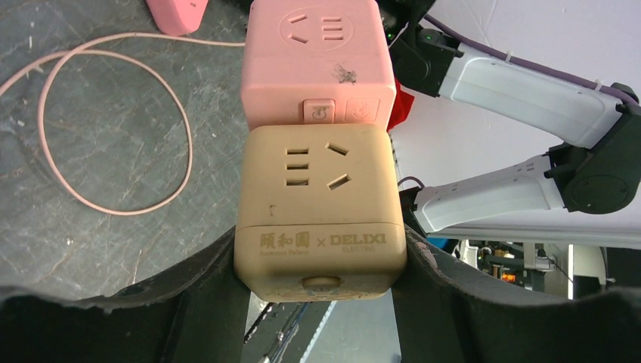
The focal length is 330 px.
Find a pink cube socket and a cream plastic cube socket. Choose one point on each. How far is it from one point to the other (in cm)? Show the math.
Pink cube socket: pixel (317, 63), depth: about 12.4 cm
Cream plastic cube socket: pixel (319, 245), depth: about 10.0 cm
Difference across the image: about 6.4 cm
Depth difference = 12.4 - 10.0 = 2.4 cm
Total distance = sqrt(difference across the image^2 + depth difference^2) = sqrt(6.4^2 + 2.4^2) = 6.8 cm
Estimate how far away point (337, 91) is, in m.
0.120
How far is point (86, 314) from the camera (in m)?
0.043
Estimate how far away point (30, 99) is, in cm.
22.8
